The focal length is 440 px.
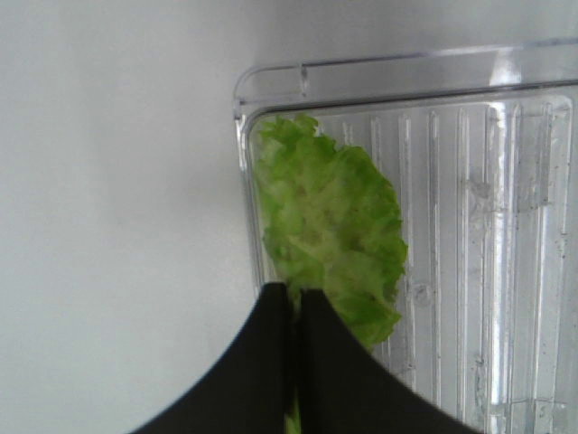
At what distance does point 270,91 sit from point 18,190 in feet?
0.344

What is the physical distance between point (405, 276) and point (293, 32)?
10.9 cm

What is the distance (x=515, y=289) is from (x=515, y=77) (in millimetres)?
89

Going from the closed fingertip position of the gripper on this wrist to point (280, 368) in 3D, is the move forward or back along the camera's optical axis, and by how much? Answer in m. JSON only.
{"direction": "back", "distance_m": 0.042}

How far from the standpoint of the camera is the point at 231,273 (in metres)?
0.186

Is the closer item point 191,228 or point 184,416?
point 184,416

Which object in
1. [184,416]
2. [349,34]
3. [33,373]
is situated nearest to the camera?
[184,416]

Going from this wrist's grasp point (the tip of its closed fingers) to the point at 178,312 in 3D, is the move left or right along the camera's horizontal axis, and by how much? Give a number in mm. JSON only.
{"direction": "left", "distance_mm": 46}

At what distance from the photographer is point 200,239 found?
18.2 centimetres

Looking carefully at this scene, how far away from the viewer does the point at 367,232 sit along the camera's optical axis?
176 millimetres

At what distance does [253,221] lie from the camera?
18.1 cm

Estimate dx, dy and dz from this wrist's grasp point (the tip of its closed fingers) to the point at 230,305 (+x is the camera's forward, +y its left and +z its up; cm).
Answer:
(6.9, 2.4, -1.4)

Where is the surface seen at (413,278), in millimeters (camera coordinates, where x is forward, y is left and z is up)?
(190, -54, -34)

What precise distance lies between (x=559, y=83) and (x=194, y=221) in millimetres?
153

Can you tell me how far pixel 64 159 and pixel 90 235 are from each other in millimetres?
31

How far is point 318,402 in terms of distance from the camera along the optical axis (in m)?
0.067

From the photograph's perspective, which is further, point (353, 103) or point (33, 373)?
point (33, 373)

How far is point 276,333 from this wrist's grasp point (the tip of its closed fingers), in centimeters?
3.1

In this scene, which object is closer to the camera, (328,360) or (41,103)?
(328,360)

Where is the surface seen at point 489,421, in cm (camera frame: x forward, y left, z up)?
(20.8, -9.3, -10.4)

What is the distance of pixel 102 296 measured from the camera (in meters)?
0.186

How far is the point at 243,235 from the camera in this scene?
0.183 m

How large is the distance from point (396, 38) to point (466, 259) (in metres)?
0.095

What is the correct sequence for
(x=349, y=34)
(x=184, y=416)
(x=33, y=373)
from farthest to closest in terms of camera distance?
(x=33, y=373) > (x=349, y=34) > (x=184, y=416)

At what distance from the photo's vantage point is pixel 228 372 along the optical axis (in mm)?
76

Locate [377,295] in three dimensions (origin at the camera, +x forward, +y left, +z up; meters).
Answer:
(0.181, -0.037, -0.040)

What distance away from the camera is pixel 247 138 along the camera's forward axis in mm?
174
